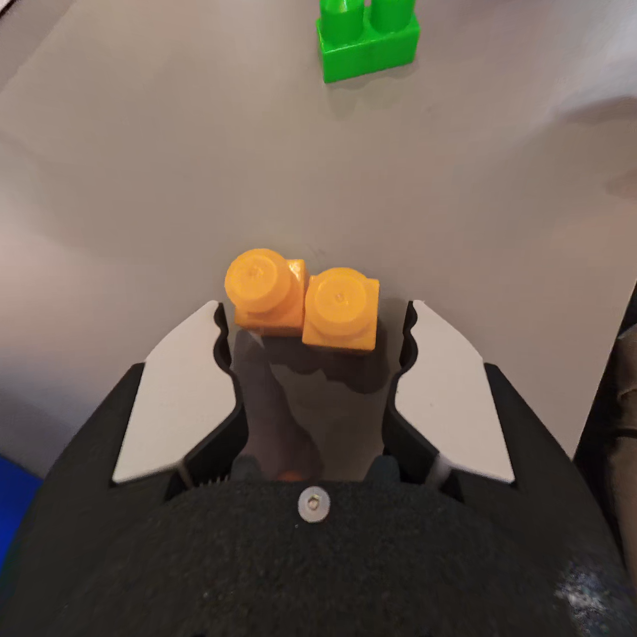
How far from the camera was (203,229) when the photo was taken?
177mm

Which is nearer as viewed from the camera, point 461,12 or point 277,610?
point 277,610

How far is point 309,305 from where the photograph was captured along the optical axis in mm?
102

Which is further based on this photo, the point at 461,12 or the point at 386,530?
the point at 461,12

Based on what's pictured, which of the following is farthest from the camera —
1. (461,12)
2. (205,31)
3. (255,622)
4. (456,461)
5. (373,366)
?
(205,31)

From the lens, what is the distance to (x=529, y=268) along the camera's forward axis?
150 millimetres

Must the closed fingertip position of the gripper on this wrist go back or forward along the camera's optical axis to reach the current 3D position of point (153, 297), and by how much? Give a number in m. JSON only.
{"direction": "forward", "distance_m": 0.027}

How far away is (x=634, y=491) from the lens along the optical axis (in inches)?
8.79

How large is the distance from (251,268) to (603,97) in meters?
0.244

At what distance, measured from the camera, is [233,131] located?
0.627ft

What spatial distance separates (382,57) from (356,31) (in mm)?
23

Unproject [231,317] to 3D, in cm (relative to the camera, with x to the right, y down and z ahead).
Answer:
(-5.3, -0.1, 16.2)

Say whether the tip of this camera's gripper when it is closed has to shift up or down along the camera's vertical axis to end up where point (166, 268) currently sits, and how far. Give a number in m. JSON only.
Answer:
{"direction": "up", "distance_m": 0.023}

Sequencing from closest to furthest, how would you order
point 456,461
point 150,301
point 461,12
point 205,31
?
point 456,461
point 150,301
point 461,12
point 205,31

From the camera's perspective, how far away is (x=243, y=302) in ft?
0.333

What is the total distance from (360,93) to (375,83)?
1.3 centimetres

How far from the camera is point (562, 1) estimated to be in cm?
18.5

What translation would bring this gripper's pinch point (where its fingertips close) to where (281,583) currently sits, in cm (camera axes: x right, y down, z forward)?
(-0.4, 4.9, -10.3)

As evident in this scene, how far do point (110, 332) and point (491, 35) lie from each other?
32.4cm

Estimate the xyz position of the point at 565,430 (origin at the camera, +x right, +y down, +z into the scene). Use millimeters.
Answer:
(121, 55, 131)

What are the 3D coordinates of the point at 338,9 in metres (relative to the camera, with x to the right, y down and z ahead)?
(0.012, -0.182, 0.157)

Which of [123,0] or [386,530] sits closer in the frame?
[386,530]

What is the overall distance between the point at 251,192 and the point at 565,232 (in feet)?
0.623

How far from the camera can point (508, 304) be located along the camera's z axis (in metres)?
0.147

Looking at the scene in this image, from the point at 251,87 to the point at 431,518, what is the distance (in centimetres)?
26.4

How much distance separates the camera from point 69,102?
0.699ft

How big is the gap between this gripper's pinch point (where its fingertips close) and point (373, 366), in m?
0.048
